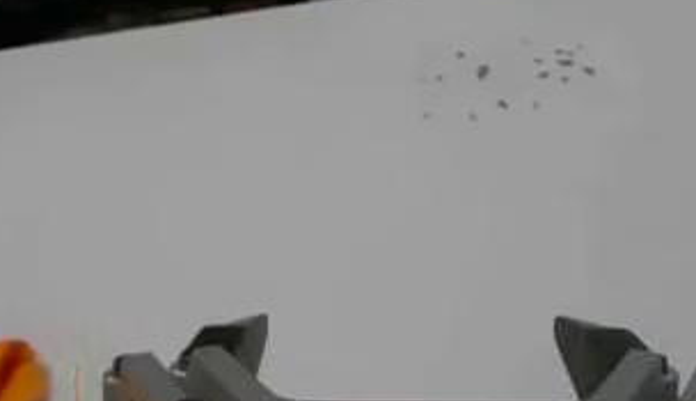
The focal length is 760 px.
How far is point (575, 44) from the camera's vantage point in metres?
0.51

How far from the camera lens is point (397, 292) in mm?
373

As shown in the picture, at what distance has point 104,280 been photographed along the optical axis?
0.42 metres

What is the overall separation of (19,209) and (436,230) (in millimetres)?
276

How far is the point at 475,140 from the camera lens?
0.45m

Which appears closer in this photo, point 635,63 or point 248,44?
point 635,63

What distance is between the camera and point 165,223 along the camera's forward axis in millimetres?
452

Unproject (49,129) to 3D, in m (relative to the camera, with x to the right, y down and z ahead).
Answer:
(-0.223, -0.054, 0.571)

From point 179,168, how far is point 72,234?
0.253 ft

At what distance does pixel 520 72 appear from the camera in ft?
1.64

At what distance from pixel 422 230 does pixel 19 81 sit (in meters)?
0.42

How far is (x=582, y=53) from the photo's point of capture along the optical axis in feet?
1.65

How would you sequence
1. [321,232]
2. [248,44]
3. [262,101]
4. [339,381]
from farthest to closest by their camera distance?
[248,44]
[262,101]
[321,232]
[339,381]

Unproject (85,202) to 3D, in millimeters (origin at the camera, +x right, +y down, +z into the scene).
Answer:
(-165, 1, 486)

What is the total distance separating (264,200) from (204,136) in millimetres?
94

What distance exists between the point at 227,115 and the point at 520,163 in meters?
0.21

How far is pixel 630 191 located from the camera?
0.39 m

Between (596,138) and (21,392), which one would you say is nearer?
(21,392)

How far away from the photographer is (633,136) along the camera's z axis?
1.395 feet

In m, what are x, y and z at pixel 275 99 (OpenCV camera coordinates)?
(-0.051, -0.072, 0.537)

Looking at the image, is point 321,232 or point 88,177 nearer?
point 321,232

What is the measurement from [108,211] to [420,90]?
0.21m

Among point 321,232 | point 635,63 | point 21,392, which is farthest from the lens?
point 635,63
